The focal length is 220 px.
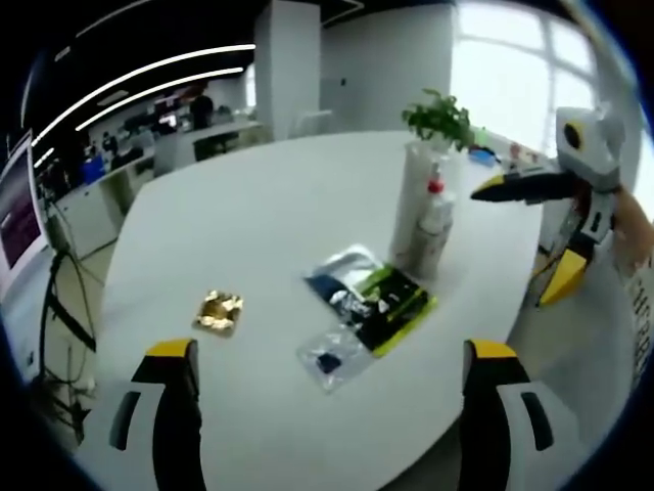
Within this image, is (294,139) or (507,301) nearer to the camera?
(507,301)

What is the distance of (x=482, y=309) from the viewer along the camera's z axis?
25.1 cm

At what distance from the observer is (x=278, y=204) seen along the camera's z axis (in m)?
0.482

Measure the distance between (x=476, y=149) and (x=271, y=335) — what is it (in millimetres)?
1394

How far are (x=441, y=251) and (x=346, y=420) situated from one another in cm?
25.5

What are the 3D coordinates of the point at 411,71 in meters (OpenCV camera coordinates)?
(0.976, -2.131, 1.899)

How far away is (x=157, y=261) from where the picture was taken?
0.321m

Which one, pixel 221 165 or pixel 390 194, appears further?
pixel 221 165

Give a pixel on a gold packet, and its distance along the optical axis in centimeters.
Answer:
(220, 310), 25.4 centimeters

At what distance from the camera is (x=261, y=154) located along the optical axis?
33.47 inches

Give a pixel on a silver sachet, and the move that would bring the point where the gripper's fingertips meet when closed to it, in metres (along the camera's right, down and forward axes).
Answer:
(342,274), offset (0.018, -0.008, 0.183)

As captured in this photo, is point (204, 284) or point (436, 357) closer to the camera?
point (436, 357)

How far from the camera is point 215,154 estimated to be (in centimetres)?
280.7

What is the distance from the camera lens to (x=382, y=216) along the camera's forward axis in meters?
0.443

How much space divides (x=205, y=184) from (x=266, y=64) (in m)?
2.530

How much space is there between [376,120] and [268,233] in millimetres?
2955

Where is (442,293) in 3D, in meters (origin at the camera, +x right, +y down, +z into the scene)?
(0.161, 0.070, 0.281)

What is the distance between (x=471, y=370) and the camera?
0.216ft

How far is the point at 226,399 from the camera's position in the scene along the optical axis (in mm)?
164

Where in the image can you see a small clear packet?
[332,360]

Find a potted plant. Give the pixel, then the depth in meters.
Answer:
[439,117], 0.783 meters
